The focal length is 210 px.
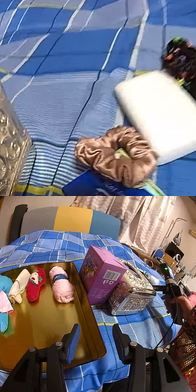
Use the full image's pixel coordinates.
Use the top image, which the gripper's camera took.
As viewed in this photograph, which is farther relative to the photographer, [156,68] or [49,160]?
[156,68]

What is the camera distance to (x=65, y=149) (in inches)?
7.15

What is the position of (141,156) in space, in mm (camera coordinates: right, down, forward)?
(29, 39, 135)

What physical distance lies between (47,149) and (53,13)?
421mm

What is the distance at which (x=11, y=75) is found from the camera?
29.1cm

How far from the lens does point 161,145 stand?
15.0cm

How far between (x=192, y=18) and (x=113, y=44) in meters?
0.17

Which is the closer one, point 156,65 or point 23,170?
point 23,170

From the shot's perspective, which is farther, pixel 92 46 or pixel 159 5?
pixel 159 5

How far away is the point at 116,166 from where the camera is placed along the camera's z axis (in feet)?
0.43

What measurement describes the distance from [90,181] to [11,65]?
0.25m

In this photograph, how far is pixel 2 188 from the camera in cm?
12.4

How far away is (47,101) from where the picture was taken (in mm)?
235

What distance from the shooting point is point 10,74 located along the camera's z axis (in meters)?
0.29

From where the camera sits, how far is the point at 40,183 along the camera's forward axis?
0.16 meters

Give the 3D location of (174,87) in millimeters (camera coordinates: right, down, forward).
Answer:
(72, -12, 193)

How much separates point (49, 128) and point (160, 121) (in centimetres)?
10.6
